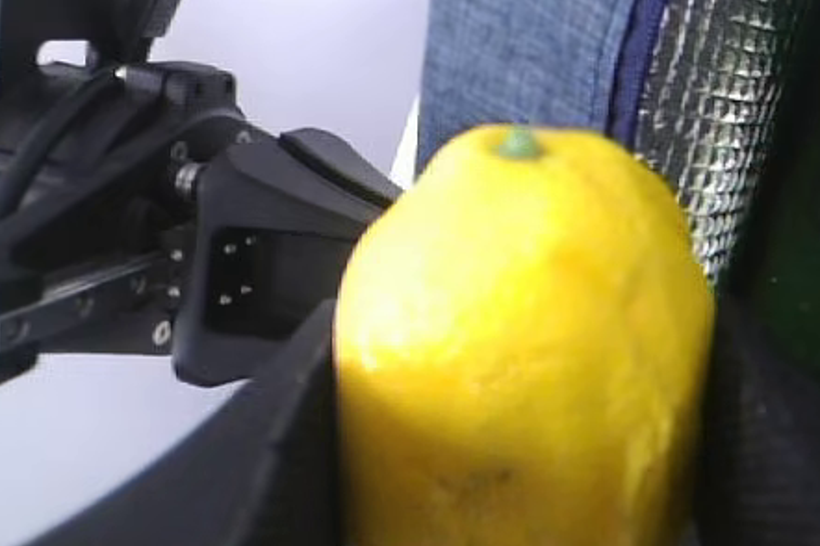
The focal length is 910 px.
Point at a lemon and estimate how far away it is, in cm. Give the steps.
Position in the image: (525, 314)
Edges: (338, 388), (700, 388)
Size in the image = 700 - 338 = 362 px
True size: about 4.0 cm
Distance from the camera = focal length * true size / size in the image = 910 * 4.0 / 362 = 10.1 cm
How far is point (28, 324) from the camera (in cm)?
15.9
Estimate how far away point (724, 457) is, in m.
0.104
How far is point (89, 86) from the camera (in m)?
0.199
